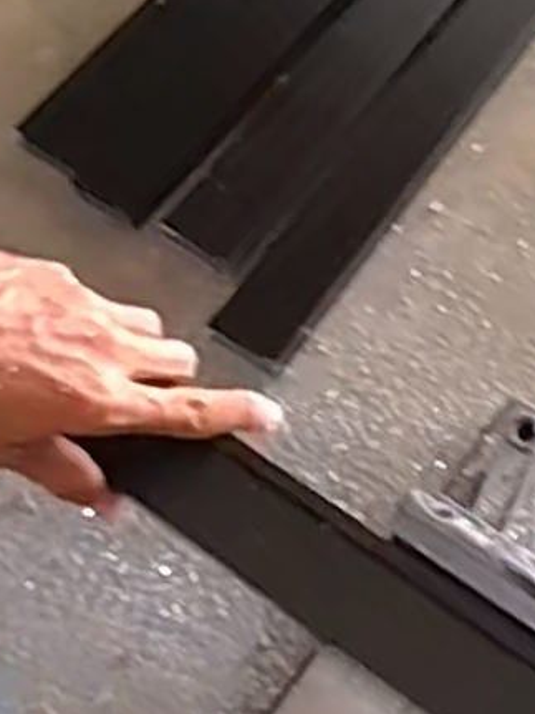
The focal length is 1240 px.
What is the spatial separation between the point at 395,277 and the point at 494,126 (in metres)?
0.111

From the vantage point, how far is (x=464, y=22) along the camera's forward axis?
2.331 feet

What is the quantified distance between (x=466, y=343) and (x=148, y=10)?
0.273 meters

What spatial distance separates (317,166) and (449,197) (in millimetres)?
75

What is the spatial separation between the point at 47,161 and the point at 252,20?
0.146m

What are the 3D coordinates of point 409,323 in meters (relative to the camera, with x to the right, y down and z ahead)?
(0.075, -0.018, 0.648)

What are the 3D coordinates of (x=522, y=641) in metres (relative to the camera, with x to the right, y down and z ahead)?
(0.100, 0.111, 0.486)

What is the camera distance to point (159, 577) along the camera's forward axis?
0.600 meters

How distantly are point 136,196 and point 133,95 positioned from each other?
2.51 inches

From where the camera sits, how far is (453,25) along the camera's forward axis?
71.0 centimetres

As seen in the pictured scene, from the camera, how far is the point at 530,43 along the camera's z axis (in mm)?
703

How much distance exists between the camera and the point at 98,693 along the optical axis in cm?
58.0

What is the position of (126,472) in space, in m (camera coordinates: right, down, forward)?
(-0.058, 0.047, 0.519)

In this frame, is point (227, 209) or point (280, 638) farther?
point (227, 209)

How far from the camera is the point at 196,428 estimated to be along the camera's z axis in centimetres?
50.8

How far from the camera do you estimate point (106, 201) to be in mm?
677

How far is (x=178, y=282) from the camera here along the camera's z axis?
664mm

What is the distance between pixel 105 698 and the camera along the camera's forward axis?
1.899 ft

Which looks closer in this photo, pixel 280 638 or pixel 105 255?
pixel 280 638

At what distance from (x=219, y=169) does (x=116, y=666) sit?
0.868ft
